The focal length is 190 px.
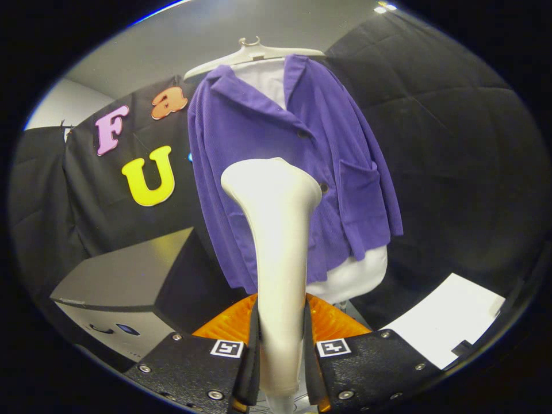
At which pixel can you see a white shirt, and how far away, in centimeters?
[268,77], 32.2 centimeters

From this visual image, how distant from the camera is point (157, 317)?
162mm

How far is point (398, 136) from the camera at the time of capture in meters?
0.642

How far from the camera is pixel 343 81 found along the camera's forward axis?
78.6 cm

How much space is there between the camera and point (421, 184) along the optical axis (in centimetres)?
60.5

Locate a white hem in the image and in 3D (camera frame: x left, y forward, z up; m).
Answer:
[355,276], at (-0.181, 0.376, -0.180)

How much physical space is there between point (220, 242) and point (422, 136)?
32.09 inches

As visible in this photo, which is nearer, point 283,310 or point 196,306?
point 283,310

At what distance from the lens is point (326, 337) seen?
0.070 m

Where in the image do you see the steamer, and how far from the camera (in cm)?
[274, 241], 12.0 cm

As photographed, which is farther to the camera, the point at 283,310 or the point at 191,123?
the point at 191,123

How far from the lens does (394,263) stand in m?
0.847

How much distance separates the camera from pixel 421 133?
0.517 metres

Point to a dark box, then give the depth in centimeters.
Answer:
[136,276], 23.9 centimeters

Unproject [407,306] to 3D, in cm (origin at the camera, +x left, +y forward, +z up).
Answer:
(-72.2, 69.8, -61.8)

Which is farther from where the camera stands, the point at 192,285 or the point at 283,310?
the point at 192,285

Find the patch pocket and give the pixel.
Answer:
(357,195)

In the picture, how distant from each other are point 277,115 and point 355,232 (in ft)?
0.976

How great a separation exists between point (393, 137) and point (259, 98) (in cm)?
67.8

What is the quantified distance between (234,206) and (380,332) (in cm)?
31.7

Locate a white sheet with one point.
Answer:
[447,328]

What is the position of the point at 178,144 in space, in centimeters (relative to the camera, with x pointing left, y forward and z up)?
(50.9, 84.1, 38.3)

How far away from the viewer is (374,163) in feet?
1.148
